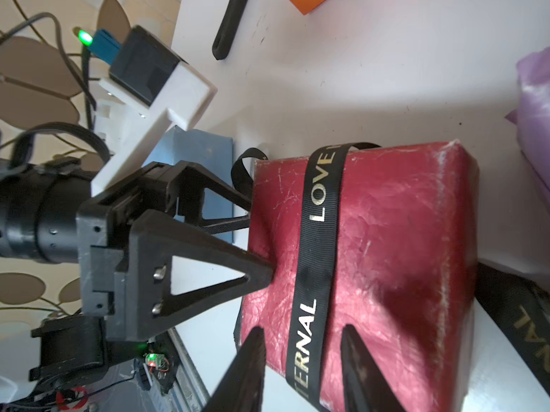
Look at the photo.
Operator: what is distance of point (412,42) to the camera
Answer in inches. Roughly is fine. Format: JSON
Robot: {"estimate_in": 7}
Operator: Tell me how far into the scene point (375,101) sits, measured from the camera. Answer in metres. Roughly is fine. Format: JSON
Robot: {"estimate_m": 0.19}
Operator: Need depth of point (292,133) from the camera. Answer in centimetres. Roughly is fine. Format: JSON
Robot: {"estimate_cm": 25}
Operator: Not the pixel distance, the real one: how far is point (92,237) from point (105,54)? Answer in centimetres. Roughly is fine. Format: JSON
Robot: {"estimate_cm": 10}
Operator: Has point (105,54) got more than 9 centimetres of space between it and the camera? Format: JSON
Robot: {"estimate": true}
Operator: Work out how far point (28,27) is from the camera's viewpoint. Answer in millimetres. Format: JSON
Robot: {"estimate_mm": 474}
